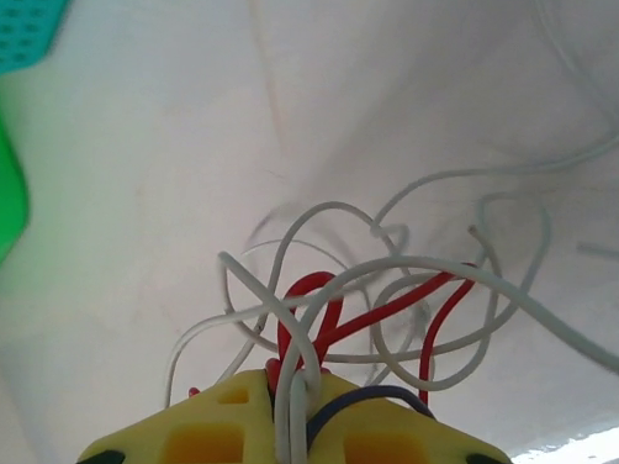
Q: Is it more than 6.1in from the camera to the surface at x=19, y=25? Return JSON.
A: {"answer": true}
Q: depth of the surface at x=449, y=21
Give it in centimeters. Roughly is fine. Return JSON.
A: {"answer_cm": 14}
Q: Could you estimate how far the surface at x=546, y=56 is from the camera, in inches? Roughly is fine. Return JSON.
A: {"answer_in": 5}
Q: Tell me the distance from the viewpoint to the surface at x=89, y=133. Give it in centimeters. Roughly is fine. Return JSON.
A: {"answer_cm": 27}
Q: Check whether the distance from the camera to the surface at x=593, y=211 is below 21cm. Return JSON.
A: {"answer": true}
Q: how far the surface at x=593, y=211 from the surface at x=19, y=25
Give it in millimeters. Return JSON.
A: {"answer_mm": 269}
